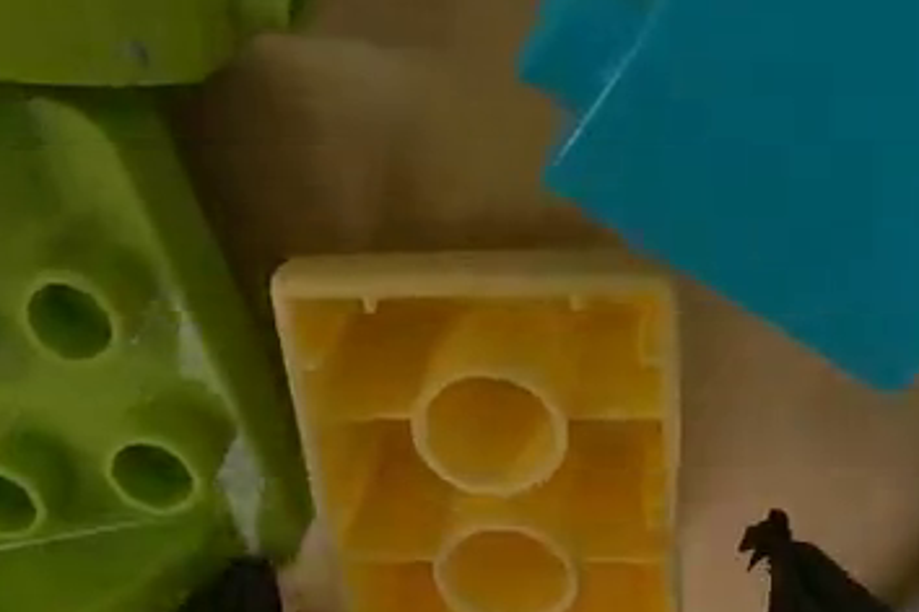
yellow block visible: YES
